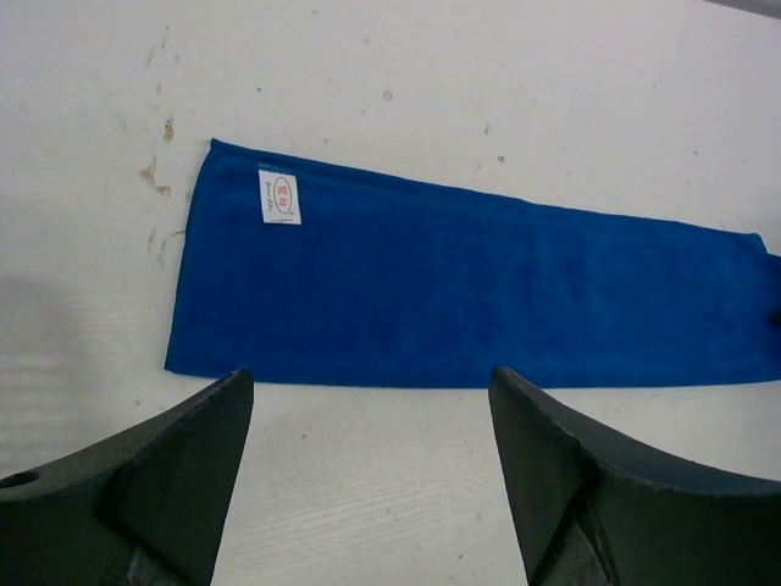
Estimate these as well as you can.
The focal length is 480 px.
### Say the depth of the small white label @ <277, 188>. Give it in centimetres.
roughly 32.5 centimetres

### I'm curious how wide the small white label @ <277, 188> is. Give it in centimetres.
roughly 2.5 centimetres

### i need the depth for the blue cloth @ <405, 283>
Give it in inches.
roughly 13.6 inches

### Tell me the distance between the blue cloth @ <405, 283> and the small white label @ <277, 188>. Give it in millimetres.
roughly 111 millimetres

